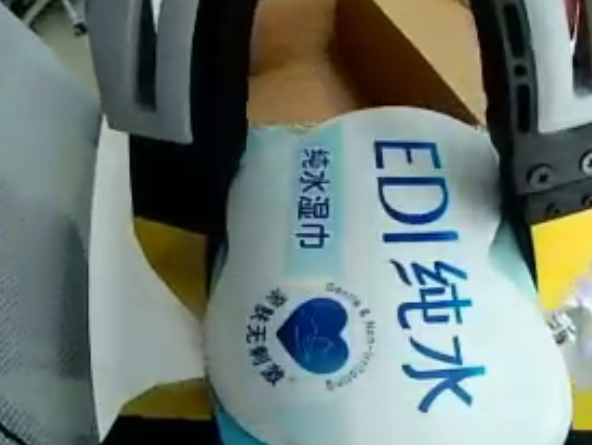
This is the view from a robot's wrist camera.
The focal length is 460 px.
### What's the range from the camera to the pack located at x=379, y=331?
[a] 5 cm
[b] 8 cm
b

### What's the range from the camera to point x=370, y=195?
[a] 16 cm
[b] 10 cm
b

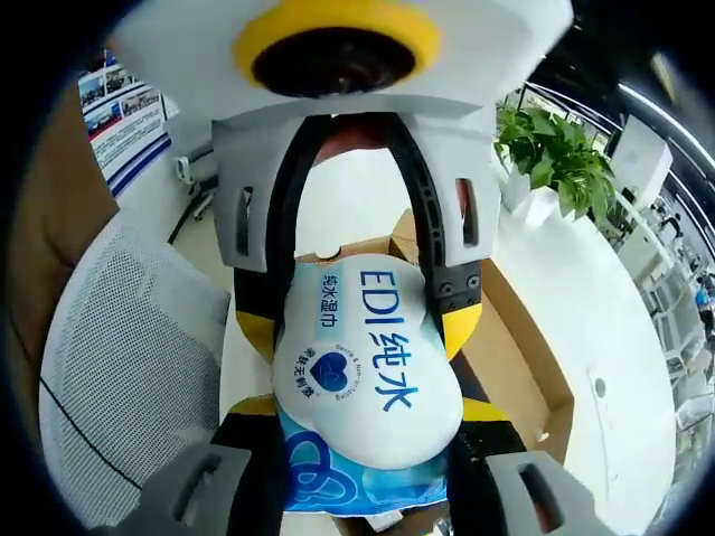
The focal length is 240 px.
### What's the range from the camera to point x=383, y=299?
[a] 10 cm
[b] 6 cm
a

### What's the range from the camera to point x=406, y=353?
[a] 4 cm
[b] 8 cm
b

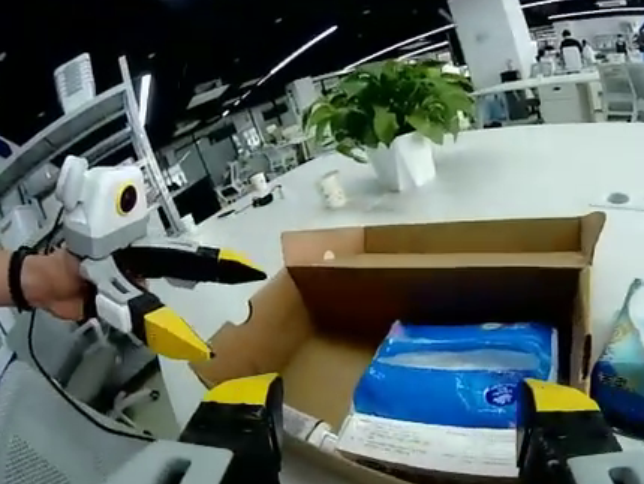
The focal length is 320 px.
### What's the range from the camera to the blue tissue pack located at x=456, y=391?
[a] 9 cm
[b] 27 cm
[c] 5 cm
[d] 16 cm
d

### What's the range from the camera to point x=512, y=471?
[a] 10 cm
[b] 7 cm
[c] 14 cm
a

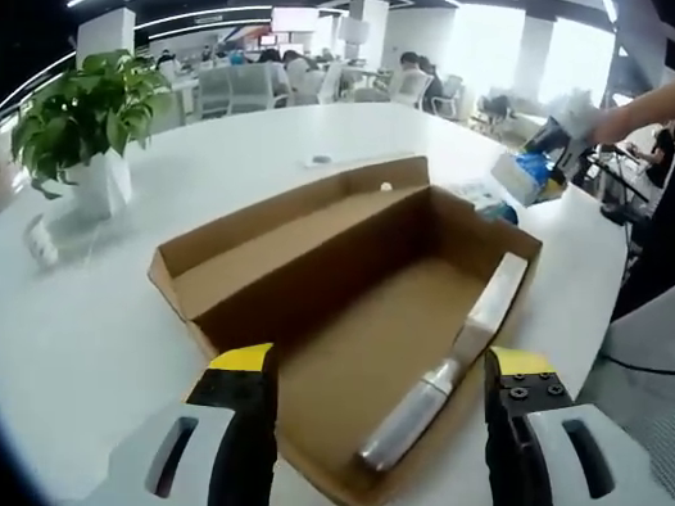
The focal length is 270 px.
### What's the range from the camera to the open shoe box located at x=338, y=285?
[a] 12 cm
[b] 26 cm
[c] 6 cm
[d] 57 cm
b

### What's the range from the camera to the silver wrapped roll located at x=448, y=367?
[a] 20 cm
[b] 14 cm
a

